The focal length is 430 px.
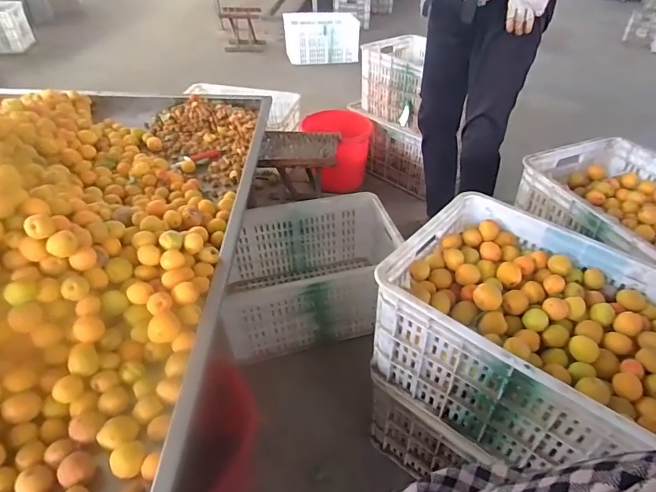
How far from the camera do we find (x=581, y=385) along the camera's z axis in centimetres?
60.7

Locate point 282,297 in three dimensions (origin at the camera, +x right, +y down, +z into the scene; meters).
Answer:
(-0.112, 0.133, 1.119)

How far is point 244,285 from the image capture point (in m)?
1.48

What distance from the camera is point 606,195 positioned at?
0.99 metres

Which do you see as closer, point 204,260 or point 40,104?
point 204,260

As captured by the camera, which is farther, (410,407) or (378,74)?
(378,74)

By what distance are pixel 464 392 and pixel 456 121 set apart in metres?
0.93

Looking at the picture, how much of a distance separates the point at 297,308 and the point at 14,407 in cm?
61.6

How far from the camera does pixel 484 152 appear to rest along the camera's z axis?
1.20 metres

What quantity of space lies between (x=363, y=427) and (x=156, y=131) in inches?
44.06

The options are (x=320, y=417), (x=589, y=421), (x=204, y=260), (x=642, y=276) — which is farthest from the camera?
(x=320, y=417)

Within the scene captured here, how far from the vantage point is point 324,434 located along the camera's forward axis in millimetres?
1104

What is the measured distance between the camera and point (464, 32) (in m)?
1.16

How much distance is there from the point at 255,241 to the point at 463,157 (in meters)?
0.70

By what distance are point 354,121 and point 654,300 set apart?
4.551ft

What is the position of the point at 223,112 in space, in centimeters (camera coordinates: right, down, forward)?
(-34.6, -45.1, 149.6)

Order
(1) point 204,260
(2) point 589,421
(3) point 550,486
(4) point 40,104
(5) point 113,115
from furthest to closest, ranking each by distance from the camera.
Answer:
1. (5) point 113,115
2. (4) point 40,104
3. (1) point 204,260
4. (2) point 589,421
5. (3) point 550,486

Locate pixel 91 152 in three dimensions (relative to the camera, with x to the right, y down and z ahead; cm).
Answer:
(-65.6, -26.1, 128.0)

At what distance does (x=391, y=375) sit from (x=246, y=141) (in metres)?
0.88

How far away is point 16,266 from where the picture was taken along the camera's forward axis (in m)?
0.76

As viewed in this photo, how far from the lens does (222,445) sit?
0.89 m

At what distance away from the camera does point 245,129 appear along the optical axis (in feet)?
4.63
